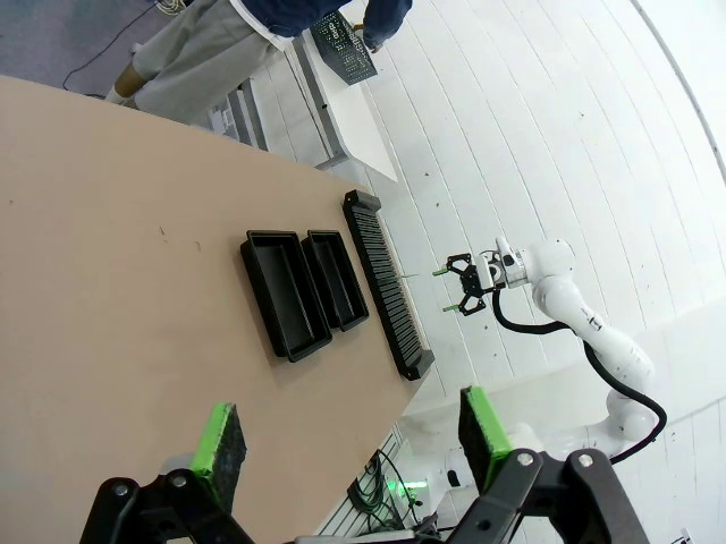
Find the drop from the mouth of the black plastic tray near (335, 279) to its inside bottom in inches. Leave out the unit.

0.9

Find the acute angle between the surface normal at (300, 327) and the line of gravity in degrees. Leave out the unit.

2

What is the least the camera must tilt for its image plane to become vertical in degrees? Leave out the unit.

20

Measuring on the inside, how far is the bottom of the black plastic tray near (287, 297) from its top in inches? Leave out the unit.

1.1

